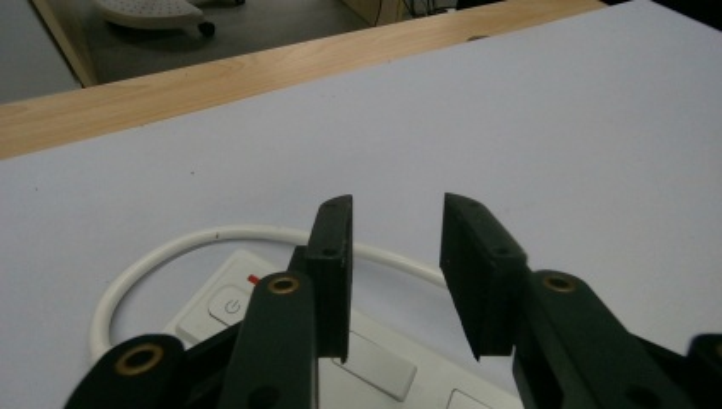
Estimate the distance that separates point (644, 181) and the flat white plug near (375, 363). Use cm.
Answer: About 23.2 centimeters.
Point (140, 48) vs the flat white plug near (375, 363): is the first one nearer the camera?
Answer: no
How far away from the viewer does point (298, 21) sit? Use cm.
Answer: 165.6 centimeters or so.
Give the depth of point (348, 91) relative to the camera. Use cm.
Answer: I'd estimate 28.9 centimeters.
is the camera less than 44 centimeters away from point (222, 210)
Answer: yes
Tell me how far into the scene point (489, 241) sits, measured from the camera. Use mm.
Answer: The depth is 80 millimeters.
